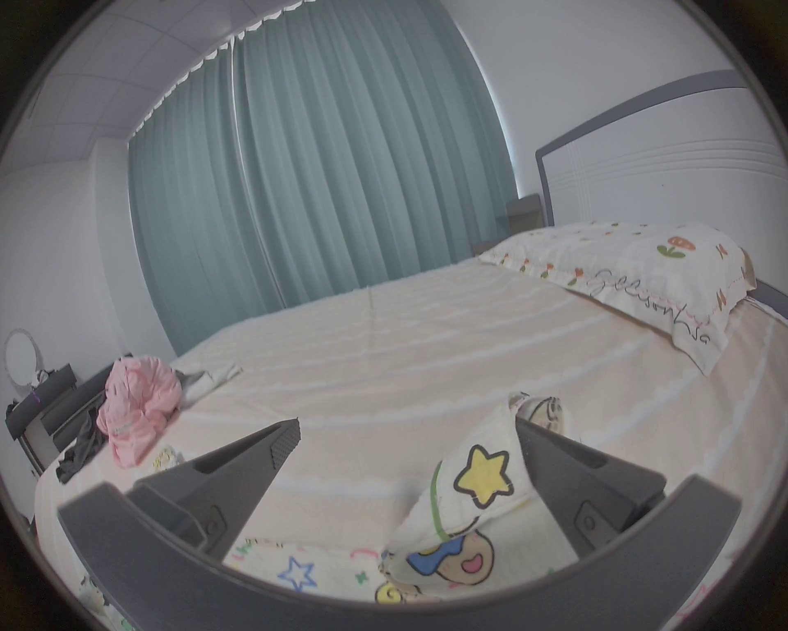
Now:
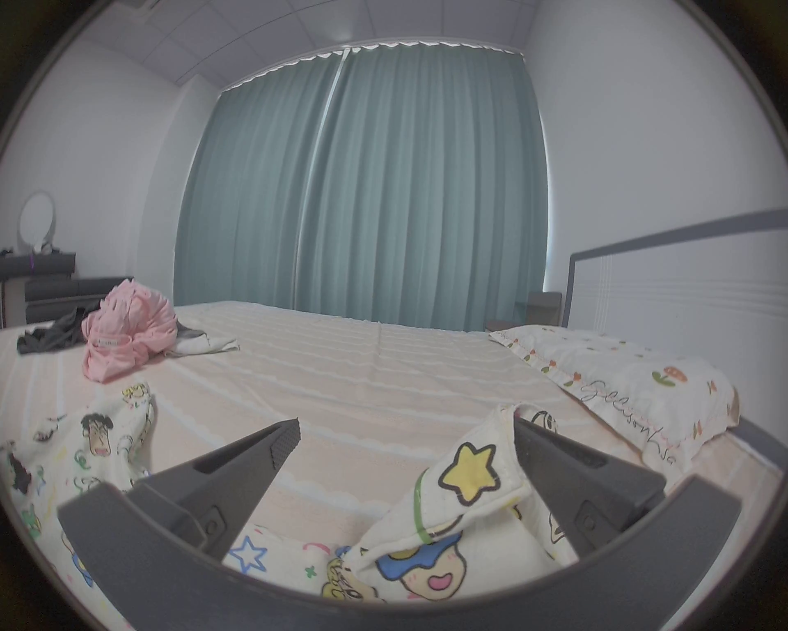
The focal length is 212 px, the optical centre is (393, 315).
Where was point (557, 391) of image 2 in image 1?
[563, 293]
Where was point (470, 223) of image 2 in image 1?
[421, 154]
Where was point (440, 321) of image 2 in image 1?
[427, 261]
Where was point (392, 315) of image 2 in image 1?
[380, 273]
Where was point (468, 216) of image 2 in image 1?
[417, 148]
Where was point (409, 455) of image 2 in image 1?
[425, 414]
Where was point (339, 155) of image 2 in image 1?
[263, 142]
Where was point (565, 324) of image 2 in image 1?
[552, 223]
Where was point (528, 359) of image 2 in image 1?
[524, 269]
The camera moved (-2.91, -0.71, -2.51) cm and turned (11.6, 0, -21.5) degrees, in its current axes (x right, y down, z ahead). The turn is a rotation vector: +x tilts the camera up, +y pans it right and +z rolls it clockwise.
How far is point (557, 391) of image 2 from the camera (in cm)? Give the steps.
Same point in image 1: (563, 293)
Lens distortion: too large to triangulate
Estimated depth ≈ 33.9 cm
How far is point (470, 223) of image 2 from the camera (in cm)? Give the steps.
Same point in image 1: (421, 154)
Lens distortion: too large to triangulate
Estimated depth ≈ 122.3 cm
